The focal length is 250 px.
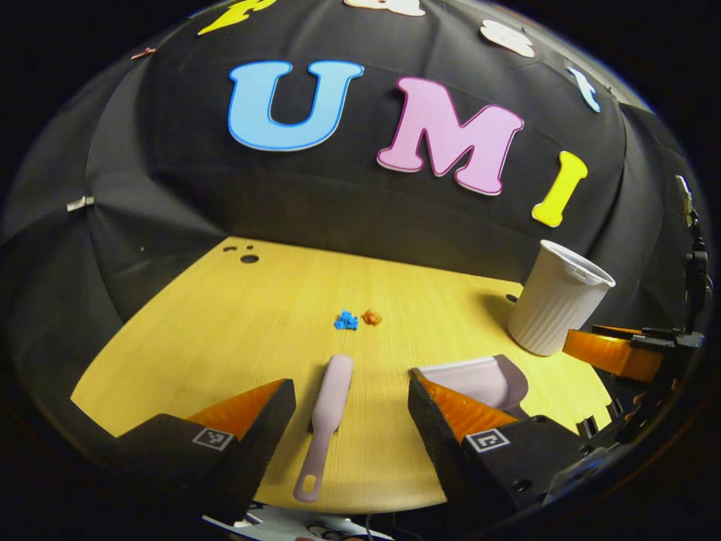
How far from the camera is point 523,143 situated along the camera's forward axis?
1.471 feet

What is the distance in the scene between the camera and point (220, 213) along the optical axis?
1.997ft

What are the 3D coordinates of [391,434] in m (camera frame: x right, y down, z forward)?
(0.050, 0.274, 0.275)

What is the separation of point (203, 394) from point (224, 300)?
264mm

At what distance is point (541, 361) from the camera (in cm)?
43.7

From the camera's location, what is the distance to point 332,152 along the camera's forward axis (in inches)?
20.34

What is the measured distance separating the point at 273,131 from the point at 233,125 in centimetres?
11.4

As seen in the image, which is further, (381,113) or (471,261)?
(471,261)

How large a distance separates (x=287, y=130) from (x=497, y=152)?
0.536 meters

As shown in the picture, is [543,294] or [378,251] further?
[378,251]

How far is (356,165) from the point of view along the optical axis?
1.771 ft

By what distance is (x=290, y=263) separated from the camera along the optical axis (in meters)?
0.657

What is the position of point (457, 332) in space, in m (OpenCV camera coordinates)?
(0.226, 0.162, 0.511)

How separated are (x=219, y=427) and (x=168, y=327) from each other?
432 mm

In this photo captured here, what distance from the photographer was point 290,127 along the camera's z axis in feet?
1.508

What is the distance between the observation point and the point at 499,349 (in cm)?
47.3
